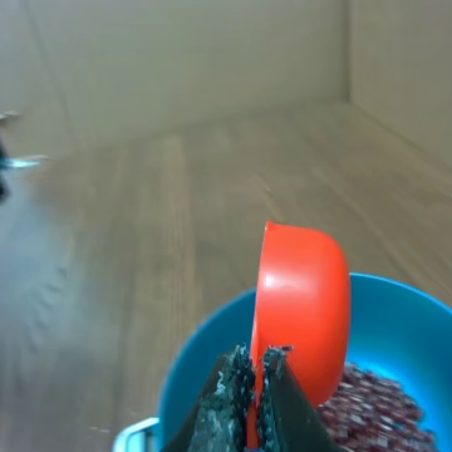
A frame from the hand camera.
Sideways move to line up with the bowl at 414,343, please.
0.09 m to the right
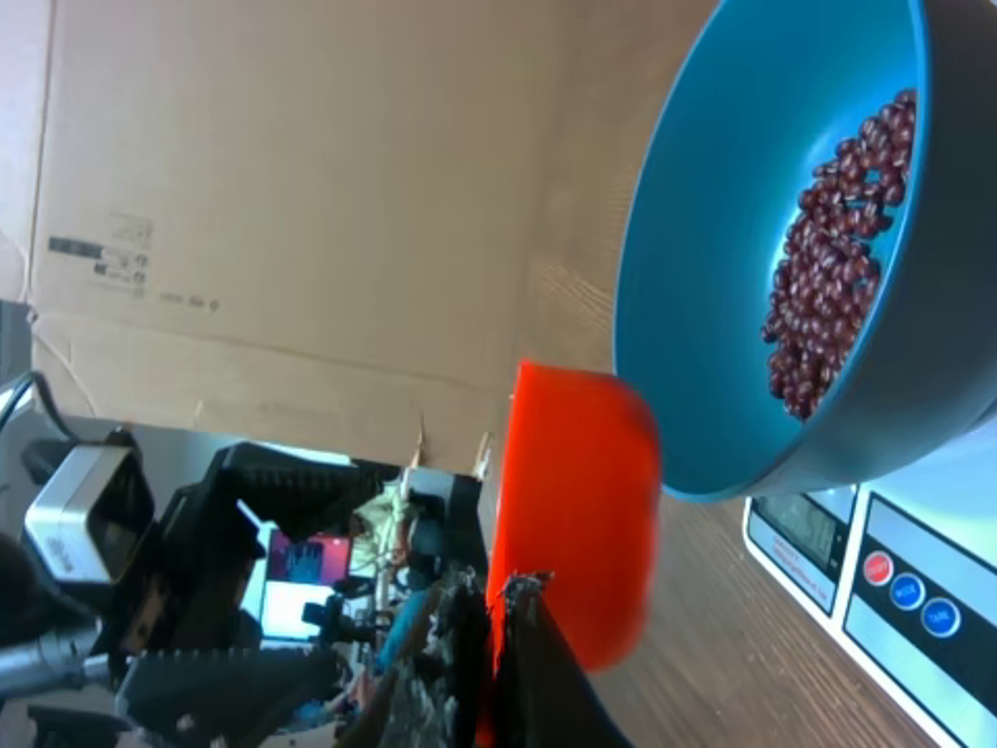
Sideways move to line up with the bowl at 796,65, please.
0.10 m to the right
